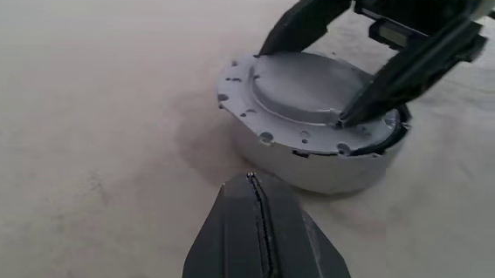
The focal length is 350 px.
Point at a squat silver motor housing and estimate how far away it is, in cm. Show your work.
Location: (285, 99)
Edges: (221, 75), (392, 160)
Size in the image = sqrt((392 - 221)**2 + (160 - 75)**2) = 191 px
Physical size ~ 10.0 cm
Distance from the camera = focal length * physical size / size in the image = 350 * 10.0 / 191 = 18.3 cm
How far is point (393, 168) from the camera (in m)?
0.18
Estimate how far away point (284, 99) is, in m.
0.17
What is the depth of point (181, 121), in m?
0.20
